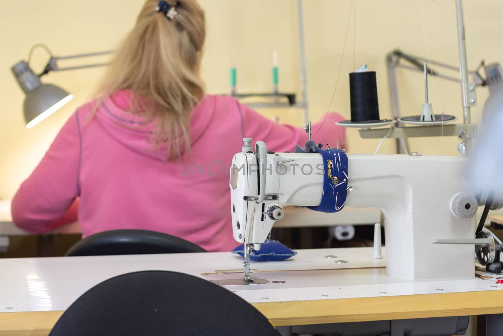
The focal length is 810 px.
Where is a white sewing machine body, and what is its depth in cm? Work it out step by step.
Location: (373, 187)
Edge pixels: (232, 179), (474, 225)
Apparent size = sqrt((474 - 232)^2 + (225 - 179)^2) = 246 px
Real size: about 45.6 cm
Distance = focal length * real size / apparent size = 810 * 45.6 / 246 = 150.1 cm
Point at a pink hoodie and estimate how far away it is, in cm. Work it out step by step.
Location: (148, 173)
Edge pixels: (14, 196), (344, 138)
Apparent size = sqrt((344 - 14)^2 + (196 - 138)^2) = 335 px
Real size: about 80.3 cm
Distance = focal length * real size / apparent size = 810 * 80.3 / 335 = 194.2 cm
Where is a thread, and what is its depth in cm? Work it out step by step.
Location: (363, 96)
Edge pixels: (362, 71), (366, 121)
Apparent size = sqrt((366 - 362)^2 + (121 - 71)^2) = 50 px
Real size: about 10.0 cm
Distance = focal length * real size / apparent size = 810 * 10.0 / 50 = 162.0 cm
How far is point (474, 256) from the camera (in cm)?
151.8
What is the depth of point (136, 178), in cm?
191.0
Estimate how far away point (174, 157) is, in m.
1.902
